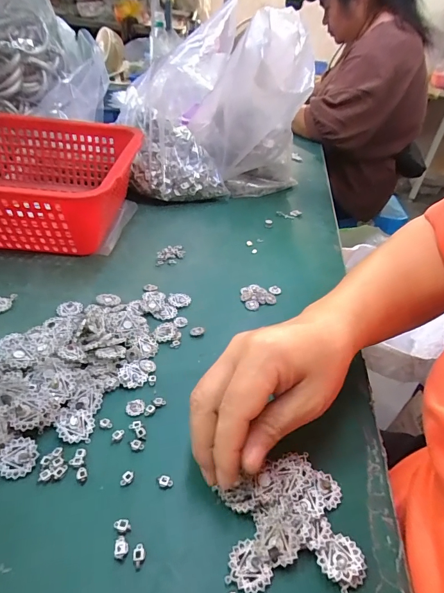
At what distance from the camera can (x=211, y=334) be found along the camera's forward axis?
34.4 centimetres

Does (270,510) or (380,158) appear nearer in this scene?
(270,510)

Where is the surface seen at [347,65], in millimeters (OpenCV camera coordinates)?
(301, -554, 845)

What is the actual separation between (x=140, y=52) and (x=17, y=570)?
1.77m

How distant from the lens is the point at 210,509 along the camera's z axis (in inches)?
8.84

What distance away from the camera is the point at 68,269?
421mm

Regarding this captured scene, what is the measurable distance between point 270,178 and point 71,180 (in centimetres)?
32.7

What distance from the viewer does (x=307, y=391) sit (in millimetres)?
216

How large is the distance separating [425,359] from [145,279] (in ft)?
1.18

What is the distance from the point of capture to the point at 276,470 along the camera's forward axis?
0.23m

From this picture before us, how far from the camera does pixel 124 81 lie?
1.44m

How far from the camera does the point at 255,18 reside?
0.48m

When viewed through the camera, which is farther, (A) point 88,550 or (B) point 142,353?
(B) point 142,353

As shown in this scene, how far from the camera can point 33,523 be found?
21.0cm

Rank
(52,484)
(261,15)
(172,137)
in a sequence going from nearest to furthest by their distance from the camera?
(52,484)
(261,15)
(172,137)

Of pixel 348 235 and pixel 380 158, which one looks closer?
pixel 348 235

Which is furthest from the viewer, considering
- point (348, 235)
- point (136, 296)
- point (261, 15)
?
point (348, 235)

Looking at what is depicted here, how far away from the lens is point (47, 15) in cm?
60.4

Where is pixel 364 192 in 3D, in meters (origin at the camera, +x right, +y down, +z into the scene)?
(0.427, -0.311, 1.066)

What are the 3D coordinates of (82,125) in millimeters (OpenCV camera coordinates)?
(-202, -248, 520)

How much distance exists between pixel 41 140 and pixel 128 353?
0.41 meters

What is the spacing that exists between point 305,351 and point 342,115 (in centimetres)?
86.5

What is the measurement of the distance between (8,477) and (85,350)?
0.10m
